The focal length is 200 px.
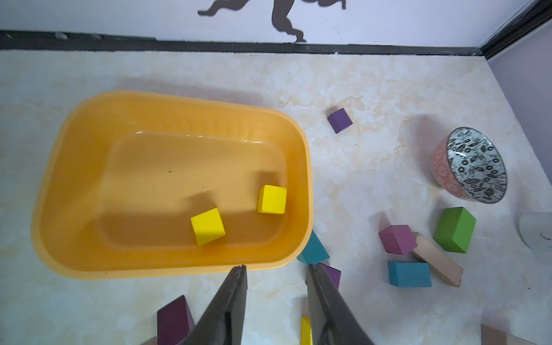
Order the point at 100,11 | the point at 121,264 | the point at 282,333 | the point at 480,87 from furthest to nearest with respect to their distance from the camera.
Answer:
the point at 480,87, the point at 100,11, the point at 282,333, the point at 121,264

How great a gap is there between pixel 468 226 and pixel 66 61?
2.031ft

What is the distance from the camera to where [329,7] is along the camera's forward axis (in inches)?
13.55

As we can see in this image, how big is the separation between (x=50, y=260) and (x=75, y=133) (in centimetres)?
10.5

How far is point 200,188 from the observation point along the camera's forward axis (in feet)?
0.832

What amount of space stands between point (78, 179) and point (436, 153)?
1.596 ft

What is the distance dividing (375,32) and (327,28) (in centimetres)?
12.2

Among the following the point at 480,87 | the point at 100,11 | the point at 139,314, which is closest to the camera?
the point at 139,314

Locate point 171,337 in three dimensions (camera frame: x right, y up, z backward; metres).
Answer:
(-0.102, -0.149, -0.197)

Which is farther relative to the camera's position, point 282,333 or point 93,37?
point 93,37

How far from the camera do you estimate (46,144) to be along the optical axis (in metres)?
0.226

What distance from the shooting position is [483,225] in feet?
1.192

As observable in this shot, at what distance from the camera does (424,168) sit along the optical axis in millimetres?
364

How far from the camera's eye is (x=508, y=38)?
0.508m

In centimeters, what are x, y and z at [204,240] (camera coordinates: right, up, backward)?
(-7.8, -6.8, -21.5)

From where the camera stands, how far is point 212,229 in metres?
0.219

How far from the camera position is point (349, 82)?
14.62 inches

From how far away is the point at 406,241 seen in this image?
28.0 cm

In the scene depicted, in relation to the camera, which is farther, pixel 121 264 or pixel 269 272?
pixel 269 272

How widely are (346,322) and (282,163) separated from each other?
231 mm

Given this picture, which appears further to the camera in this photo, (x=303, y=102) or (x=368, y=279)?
(x=303, y=102)

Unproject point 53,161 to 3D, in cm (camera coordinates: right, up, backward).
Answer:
(-19.4, 0.9, -17.2)

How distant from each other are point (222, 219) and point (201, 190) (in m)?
0.044
